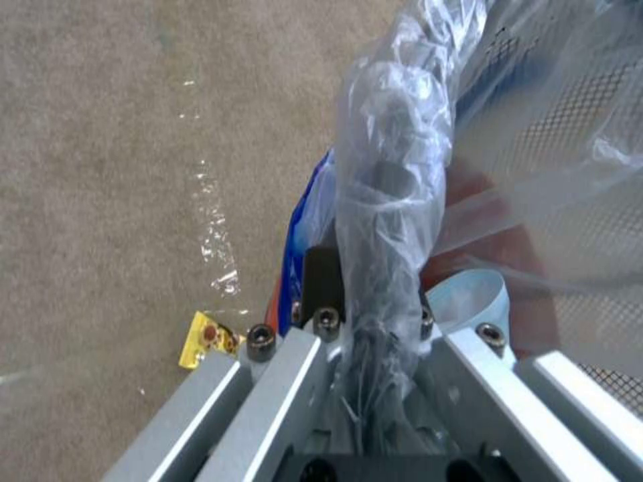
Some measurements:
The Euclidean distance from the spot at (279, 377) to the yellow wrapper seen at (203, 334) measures 15.2 inches.
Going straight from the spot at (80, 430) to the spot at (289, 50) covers 23.6 inches.
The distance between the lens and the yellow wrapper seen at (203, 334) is 16.8 inches.
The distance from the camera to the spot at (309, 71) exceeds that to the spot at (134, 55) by 5.5 inches.
